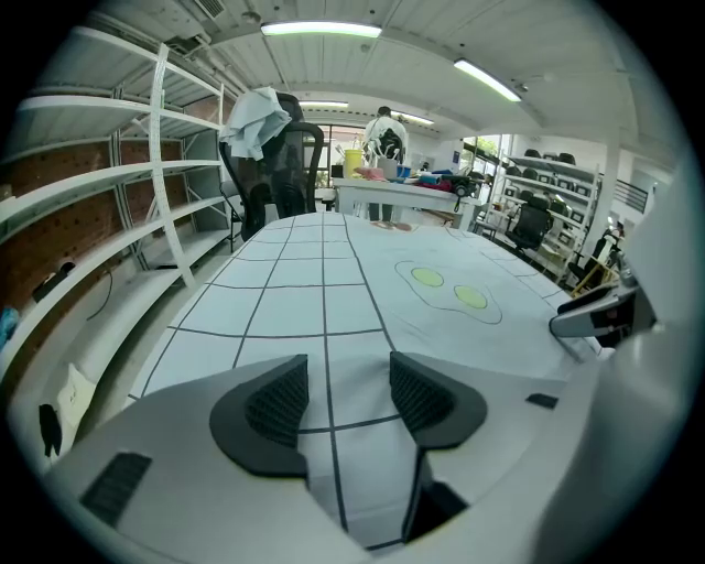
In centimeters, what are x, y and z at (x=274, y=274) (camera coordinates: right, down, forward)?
(-9.2, -0.1, 19.6)

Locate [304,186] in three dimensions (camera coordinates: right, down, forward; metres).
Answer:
(-0.223, -0.446, 0.761)

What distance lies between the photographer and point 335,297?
0.556 ft

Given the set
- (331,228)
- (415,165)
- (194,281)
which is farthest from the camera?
(415,165)

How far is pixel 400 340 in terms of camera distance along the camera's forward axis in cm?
12.8

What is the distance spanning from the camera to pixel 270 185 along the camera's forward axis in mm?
706

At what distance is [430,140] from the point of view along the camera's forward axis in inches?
166.85

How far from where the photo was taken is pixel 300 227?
34.4 cm

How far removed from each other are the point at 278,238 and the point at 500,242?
399.4 centimetres

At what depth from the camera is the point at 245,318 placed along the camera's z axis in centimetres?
13.3

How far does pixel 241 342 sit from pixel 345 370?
84 millimetres

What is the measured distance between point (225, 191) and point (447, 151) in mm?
6518

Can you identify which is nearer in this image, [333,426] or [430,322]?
[333,426]

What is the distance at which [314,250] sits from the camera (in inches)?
10.40

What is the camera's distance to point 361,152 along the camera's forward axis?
546 mm

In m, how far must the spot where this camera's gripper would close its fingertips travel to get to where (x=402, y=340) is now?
0.041

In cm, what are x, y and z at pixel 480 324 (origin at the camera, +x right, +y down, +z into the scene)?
(13.9, 5.2, 14.4)

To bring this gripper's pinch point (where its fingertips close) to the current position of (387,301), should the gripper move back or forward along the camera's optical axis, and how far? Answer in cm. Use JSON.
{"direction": "forward", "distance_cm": 6.0}

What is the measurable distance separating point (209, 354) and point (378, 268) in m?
0.209

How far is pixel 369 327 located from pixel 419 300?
72 millimetres

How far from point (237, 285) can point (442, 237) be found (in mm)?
433

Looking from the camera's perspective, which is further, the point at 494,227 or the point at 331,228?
the point at 494,227

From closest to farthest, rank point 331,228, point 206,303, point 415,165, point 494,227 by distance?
point 206,303
point 331,228
point 494,227
point 415,165

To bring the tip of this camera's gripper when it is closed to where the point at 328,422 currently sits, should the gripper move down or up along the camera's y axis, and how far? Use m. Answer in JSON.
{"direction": "down", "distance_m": 0.030}

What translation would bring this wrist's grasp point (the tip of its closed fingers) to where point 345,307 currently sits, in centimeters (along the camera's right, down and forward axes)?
(-1.2, -2.2, 4.8)

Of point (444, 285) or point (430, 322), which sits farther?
point (444, 285)

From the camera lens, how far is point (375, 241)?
0.312 metres
